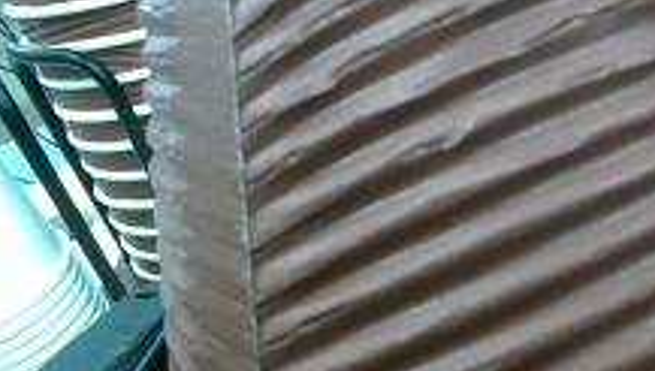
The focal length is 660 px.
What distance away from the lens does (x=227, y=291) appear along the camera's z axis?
0.194 feet

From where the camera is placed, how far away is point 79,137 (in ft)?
0.982

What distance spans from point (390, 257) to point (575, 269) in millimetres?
15

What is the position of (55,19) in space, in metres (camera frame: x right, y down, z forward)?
(-0.098, -0.060, 0.269)

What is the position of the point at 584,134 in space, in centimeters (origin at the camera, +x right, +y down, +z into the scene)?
(2.0, -0.4, 5.0)

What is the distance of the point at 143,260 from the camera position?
12.76 inches

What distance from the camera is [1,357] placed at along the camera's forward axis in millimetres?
255

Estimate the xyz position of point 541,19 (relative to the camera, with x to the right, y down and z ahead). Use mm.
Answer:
(17, -13, 50)

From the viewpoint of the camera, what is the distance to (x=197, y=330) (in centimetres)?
6.3

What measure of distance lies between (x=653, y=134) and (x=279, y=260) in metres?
0.032

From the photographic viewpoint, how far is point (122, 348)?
0.252 ft

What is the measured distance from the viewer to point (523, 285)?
49mm

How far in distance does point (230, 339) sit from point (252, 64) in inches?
0.93

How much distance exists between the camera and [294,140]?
0.055m

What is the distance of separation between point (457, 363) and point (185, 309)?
2.8cm

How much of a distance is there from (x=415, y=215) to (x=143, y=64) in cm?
23.7

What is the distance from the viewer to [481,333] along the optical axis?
50mm

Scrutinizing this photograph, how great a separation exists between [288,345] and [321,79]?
0.022m
